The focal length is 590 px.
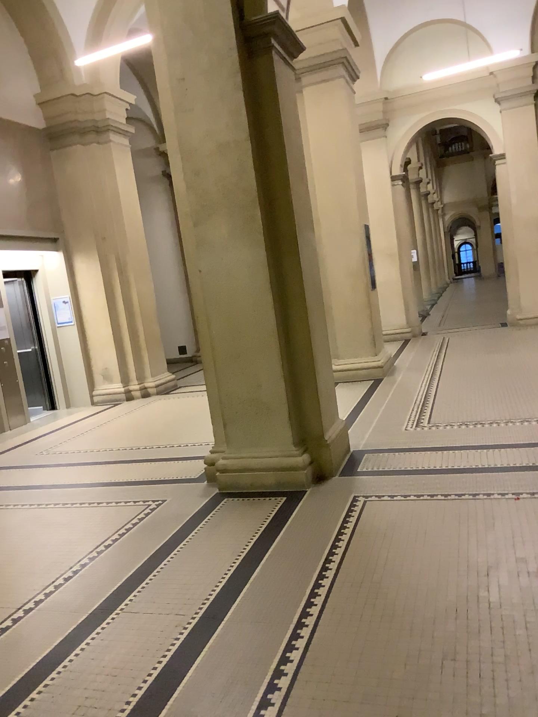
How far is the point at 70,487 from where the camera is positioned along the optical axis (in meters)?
4.94

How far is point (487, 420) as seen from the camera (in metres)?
4.97

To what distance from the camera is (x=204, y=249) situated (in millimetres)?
4254

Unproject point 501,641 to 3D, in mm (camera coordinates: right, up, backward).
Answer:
(863, -1074, -2195)

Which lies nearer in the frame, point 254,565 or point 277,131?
point 254,565

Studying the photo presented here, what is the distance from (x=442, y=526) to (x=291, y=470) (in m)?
1.30

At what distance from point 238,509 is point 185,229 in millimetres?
2004

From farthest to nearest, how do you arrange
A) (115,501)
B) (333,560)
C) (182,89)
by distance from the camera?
1. (115,501)
2. (182,89)
3. (333,560)

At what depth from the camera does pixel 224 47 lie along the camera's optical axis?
3.99 metres

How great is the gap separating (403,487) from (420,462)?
487mm

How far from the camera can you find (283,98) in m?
4.25

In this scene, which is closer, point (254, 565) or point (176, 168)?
point (254, 565)

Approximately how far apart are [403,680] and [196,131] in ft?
11.5

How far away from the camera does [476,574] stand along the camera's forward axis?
8.75 feet

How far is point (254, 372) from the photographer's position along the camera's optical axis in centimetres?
426

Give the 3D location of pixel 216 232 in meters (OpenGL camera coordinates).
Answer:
(-0.37, 0.83, -4.19)

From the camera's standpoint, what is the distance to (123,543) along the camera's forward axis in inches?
142

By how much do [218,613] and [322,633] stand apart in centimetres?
52

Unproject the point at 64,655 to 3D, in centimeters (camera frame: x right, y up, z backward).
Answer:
(-87, -131, -255)

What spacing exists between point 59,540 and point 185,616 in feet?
4.85

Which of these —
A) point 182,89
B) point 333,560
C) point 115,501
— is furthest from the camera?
point 115,501

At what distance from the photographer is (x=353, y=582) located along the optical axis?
2.76 meters

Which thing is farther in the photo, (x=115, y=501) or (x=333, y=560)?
(x=115, y=501)
